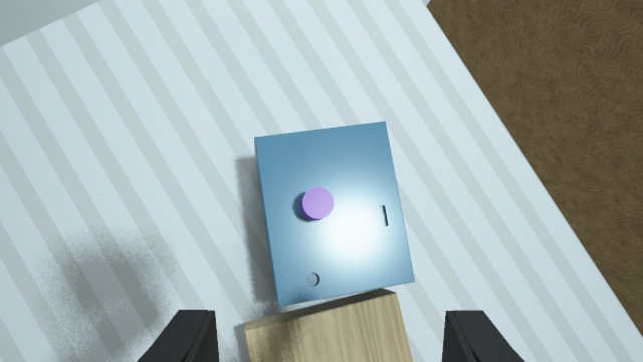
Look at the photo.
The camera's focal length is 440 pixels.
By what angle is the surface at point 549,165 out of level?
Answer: 90 deg.
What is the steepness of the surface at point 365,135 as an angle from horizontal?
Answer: 0 deg.
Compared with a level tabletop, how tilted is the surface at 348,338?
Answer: 0 deg.
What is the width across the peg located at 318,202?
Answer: 2.0 centimeters.
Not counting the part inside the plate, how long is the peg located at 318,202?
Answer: 2.0 centimeters.
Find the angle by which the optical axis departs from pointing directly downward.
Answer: 12 deg.
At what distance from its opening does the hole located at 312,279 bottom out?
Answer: 0.5 centimeters.
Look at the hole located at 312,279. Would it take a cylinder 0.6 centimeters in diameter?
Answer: Yep.
